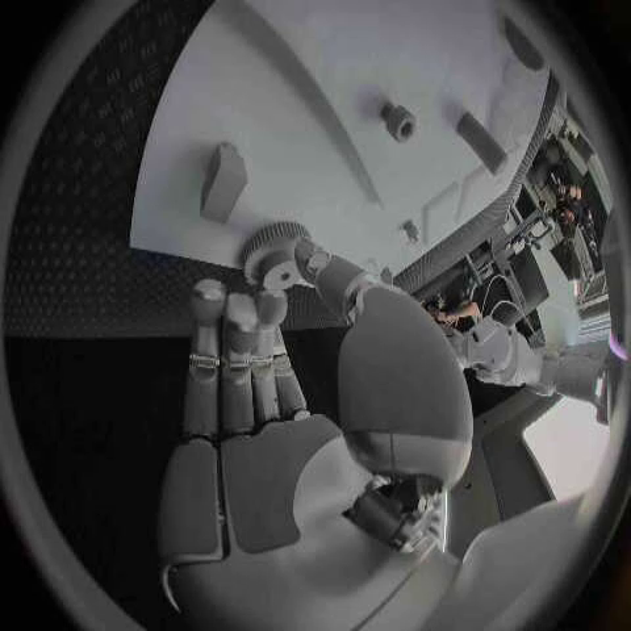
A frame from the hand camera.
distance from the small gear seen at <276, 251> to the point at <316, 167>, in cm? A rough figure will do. 5 cm.
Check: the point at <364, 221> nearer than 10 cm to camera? No.
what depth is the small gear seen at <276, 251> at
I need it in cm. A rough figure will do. 12 cm.
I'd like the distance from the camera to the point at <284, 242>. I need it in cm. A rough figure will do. 12 cm.
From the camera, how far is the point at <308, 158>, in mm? 85 mm.
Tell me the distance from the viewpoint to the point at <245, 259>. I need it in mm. 132 mm.
